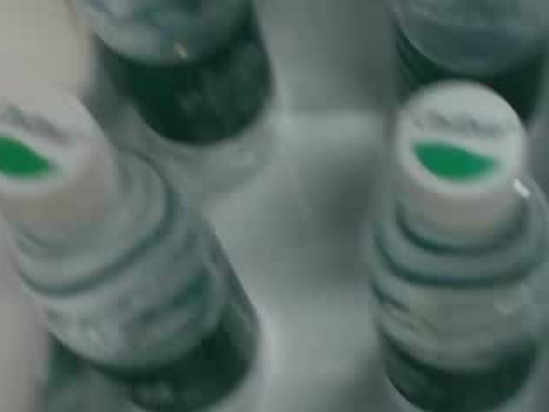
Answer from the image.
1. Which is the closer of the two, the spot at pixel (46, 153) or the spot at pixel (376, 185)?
The spot at pixel (46, 153).
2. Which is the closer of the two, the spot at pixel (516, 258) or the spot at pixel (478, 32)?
The spot at pixel (516, 258).
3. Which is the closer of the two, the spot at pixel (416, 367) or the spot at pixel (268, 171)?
The spot at pixel (416, 367).
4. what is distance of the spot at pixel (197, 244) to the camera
Approx. 31.6 centimetres.
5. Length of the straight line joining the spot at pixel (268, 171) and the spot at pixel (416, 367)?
Approx. 15.9 centimetres.
